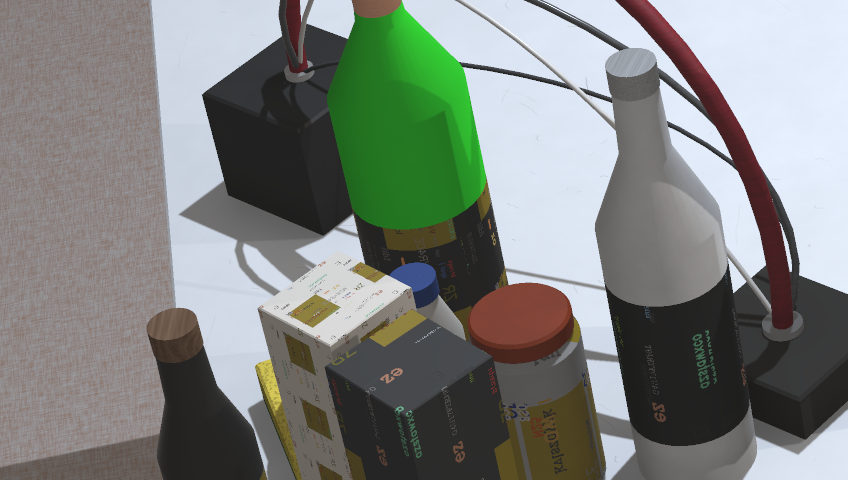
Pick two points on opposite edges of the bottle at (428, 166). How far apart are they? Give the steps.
Actual size ≈ 8.7 cm
Edges: (346, 184), (481, 156)
Size in pixels = sqrt((481 - 346)^2 + (184 - 156)^2) = 138 px
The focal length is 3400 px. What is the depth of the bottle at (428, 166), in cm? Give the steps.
Depth = focal length * actual size / size in pixels = 3400 * 8.7 / 138 = 214.3 cm
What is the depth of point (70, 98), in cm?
394.8
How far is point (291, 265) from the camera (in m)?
2.385
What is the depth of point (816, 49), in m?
2.484
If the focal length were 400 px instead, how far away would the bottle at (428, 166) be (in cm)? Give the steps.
Depth = focal length * actual size / size in pixels = 400 * 8.7 / 138 = 25.2 cm
